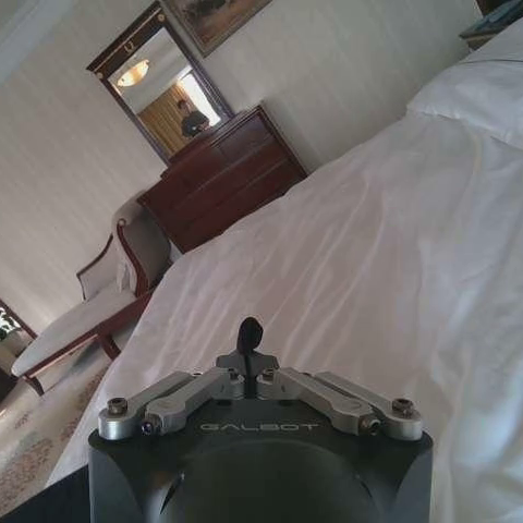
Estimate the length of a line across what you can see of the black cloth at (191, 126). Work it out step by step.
Real span ≈ 22.8 cm
Edges: (183, 135), (203, 115)
Apparent span = √((203 - 183)² + (135 - 115)²) = 28 px
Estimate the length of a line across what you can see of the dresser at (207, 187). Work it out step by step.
Real span ≈ 113.3 cm
Edges: (157, 221), (281, 138)
Apparent span = √((281 - 157)² + (221 - 138)²) = 149 px
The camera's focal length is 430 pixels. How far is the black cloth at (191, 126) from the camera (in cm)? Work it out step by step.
Depth = focal length · real span / apparent span = 430 · 22.8 / 28 = 350.1 cm
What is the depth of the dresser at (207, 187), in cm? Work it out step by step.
Depth = focal length · real span / apparent span = 430 · 113.3 / 149 = 327.0 cm
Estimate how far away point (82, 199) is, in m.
3.858
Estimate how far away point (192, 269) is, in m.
1.554
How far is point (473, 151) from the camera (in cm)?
88.1
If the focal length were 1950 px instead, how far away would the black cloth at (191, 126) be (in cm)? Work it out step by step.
Depth = focal length · real span / apparent span = 1950 · 22.8 / 28 = 1587.9 cm
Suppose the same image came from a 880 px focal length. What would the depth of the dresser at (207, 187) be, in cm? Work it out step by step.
Depth = focal length · real span / apparent span = 880 · 113.3 / 149 = 669.2 cm
